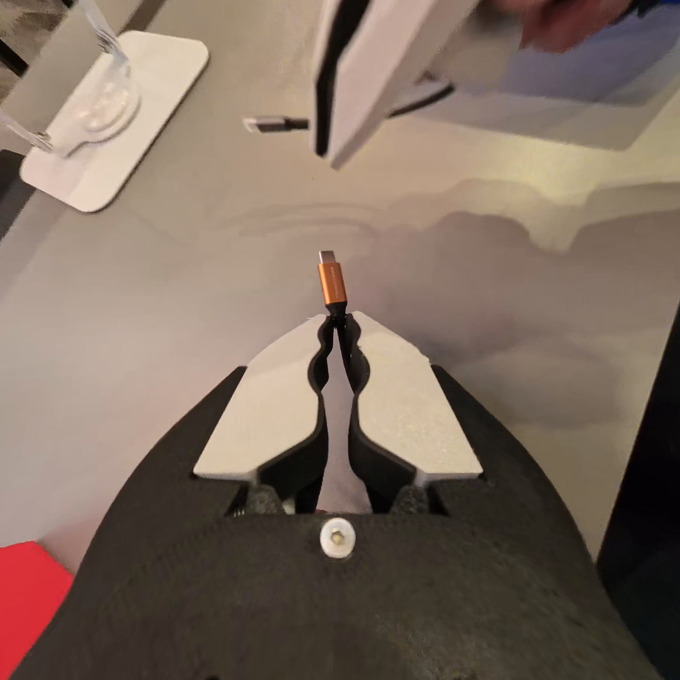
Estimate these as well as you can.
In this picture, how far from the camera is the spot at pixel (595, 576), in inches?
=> 1.9 inches.
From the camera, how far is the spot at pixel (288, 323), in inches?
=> 8.3 inches.
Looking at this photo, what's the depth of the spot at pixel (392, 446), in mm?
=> 68 millimeters.
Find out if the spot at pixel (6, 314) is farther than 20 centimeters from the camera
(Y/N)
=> Y.
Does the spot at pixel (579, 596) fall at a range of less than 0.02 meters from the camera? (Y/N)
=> N.
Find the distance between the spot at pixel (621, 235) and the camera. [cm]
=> 17.2 centimeters.
